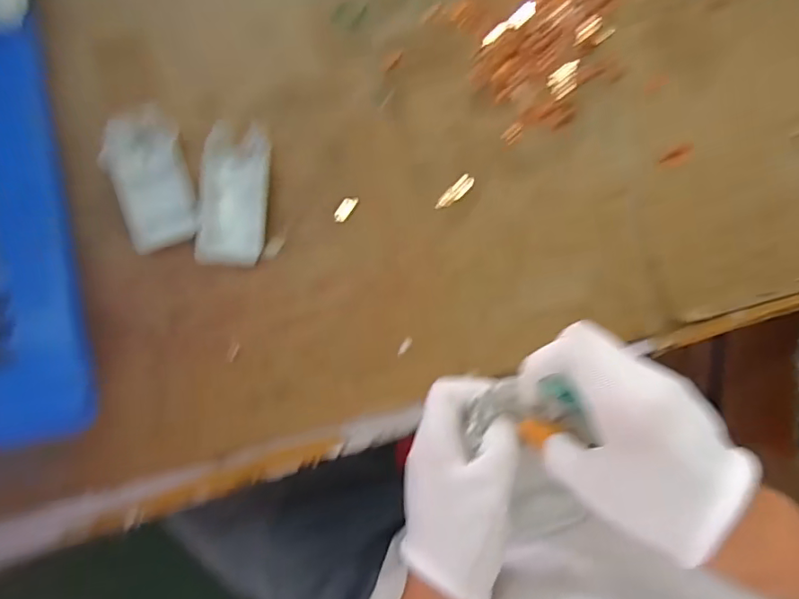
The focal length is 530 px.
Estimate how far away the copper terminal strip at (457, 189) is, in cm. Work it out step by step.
Endpoints: (437, 209), (473, 176)
Real size ≈ 3.6 cm
Size in pixels = √((473 − 437)² + (209 − 176)²) = 49 px
Distance = focal length × real size / size in pixels = 530 × 3.6 / 49 = 38.9 cm
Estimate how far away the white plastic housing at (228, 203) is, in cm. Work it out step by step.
Endpoints: (227, 124), (218, 264)
Real size ≈ 10.5 cm
Size in pixels = √((227 − 218)² + (264 − 124)²) = 140 px
Distance = focal length × real size / size in pixels = 530 × 10.5 / 140 = 39.8 cm
